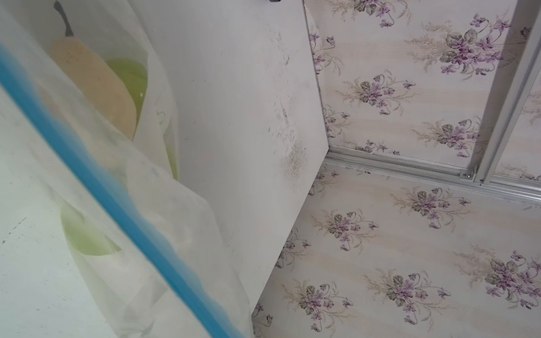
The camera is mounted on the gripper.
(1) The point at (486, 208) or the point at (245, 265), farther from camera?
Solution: the point at (486, 208)
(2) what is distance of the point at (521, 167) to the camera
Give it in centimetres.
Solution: 73.3 centimetres
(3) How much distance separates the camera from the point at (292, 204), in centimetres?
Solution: 76.1 centimetres
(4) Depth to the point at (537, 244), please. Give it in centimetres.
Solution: 69.9 centimetres
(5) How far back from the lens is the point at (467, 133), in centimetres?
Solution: 73.4 centimetres
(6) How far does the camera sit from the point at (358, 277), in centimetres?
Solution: 75.8 centimetres
